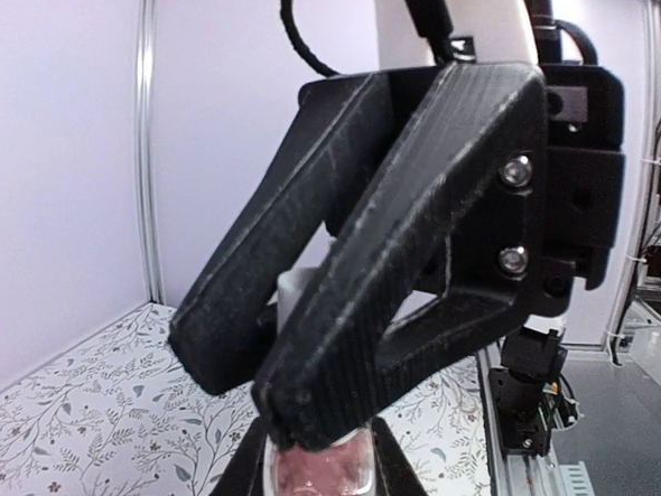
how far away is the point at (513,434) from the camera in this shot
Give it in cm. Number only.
43.1
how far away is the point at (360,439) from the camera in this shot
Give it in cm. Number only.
7.2
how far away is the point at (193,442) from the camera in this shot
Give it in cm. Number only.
42.2
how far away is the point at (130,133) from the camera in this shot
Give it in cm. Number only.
72.9
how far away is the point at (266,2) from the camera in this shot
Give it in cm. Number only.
62.8
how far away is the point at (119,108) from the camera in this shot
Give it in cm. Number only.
67.9
